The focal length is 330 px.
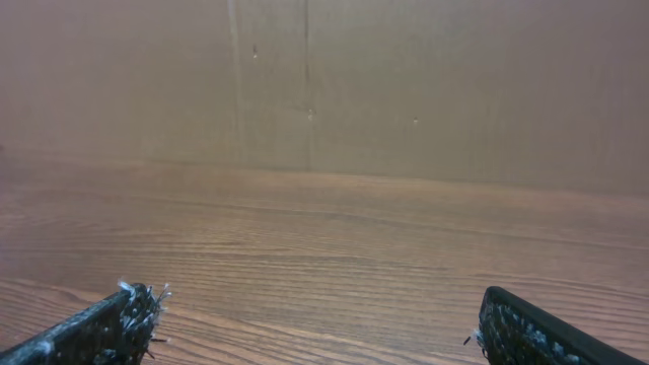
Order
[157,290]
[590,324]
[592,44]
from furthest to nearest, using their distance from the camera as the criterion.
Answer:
[592,44], [157,290], [590,324]

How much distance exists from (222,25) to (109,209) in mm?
372

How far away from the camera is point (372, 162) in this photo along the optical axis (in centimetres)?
62.4

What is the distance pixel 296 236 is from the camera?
1.484 feet

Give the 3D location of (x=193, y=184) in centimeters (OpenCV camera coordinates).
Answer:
(-24.2, 0.6, 61.8)

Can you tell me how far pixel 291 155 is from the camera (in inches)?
25.88

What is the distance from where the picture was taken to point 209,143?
69.0 cm

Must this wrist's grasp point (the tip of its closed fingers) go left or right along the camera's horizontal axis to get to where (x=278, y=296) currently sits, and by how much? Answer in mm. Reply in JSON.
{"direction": "left", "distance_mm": 46}

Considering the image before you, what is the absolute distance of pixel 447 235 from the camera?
0.447 m

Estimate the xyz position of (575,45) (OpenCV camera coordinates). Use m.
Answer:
(0.375, -0.201, 0.482)

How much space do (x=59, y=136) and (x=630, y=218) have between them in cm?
112.9

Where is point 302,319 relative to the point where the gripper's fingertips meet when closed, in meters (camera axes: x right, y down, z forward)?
(-0.019, 0.102, 0.228)

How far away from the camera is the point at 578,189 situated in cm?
55.8

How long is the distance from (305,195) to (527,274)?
1.099 feet

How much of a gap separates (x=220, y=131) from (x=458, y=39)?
1.534 feet

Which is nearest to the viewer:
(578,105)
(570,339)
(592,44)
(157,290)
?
(570,339)

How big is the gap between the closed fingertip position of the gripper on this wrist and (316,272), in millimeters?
300

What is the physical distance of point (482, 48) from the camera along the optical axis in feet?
1.677

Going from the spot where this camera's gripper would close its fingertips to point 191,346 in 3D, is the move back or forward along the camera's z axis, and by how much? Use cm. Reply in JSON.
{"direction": "forward", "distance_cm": 20.3}

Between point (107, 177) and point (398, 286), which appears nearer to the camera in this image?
point (398, 286)

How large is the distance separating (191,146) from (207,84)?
0.465ft

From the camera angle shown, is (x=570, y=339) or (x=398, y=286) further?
(x=398, y=286)

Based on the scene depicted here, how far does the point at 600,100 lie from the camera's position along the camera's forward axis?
502 millimetres

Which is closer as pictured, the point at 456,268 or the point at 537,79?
the point at 456,268

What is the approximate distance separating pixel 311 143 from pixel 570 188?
0.461m

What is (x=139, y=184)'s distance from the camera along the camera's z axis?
62.4cm

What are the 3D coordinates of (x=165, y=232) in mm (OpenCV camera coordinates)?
(-223, 74, 468)
